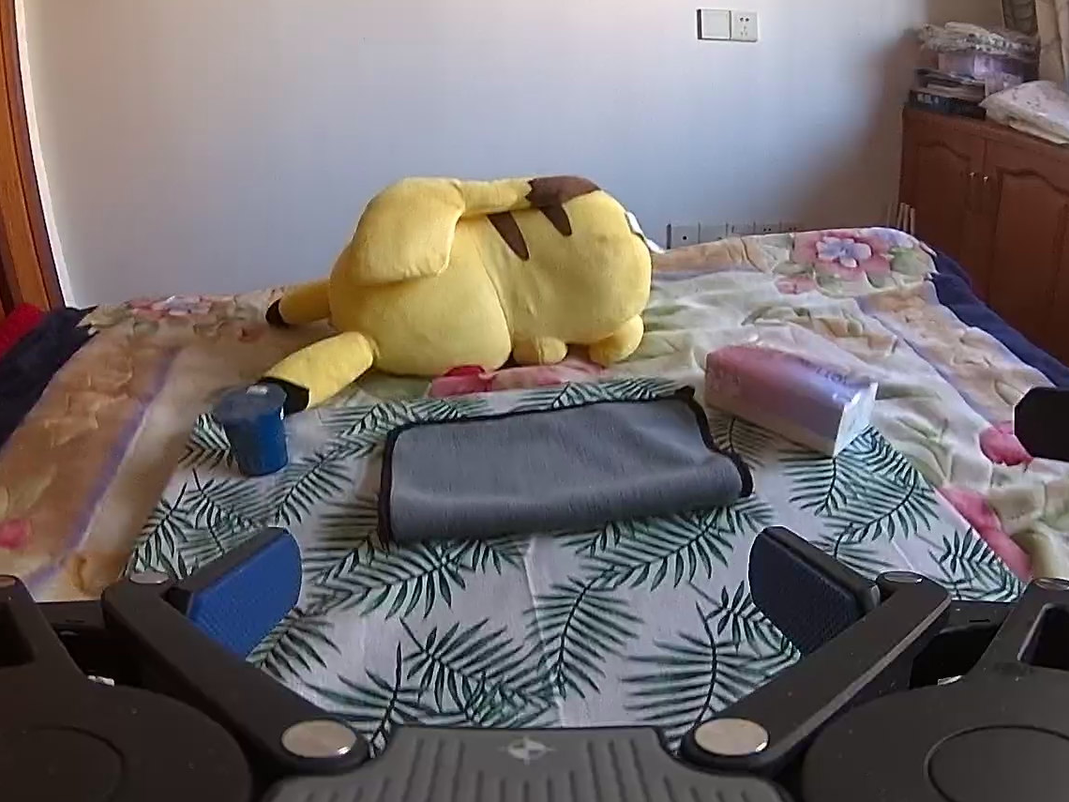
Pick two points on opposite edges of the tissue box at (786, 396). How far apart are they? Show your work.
Physical span ≈ 7.6 cm
Opposite edges: (774, 432), (800, 355)
Span in the image = √((800 - 774)² + (432 - 355)²) = 81 px
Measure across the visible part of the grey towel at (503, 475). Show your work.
Physical span ≈ 28.4 cm
Opposite edges: (382, 491), (719, 449)
Span in the image = √((719 - 382)² + (491 - 449)²) = 340 px
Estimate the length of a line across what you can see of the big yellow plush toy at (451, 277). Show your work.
Physical span ≈ 21.7 cm
Opposite edges: (437, 178), (465, 364)
Span in the image = √((465 - 437)² + (364 - 178)²) = 188 px
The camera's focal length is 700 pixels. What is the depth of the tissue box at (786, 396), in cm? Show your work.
Depth = focal length × physical span / span in the image = 700 × 7.6 / 81 = 65.7 cm
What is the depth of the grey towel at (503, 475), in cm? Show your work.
Depth = focal length × physical span / span in the image = 700 × 28.4 / 340 = 58.5 cm
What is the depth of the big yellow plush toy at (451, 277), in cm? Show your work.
Depth = focal length × physical span / span in the image = 700 × 21.7 / 188 = 80.8 cm
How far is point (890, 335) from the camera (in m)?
0.854
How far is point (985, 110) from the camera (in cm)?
142.9
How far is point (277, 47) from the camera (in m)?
1.529
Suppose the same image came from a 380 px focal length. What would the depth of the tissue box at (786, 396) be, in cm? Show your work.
Depth = focal length × physical span / span in the image = 380 × 7.6 / 81 = 35.7 cm
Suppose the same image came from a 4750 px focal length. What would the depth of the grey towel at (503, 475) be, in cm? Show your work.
Depth = focal length × physical span / span in the image = 4750 × 28.4 / 340 = 396.8 cm
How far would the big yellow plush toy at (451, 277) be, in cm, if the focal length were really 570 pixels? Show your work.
Depth = focal length × physical span / span in the image = 570 × 21.7 / 188 = 65.8 cm
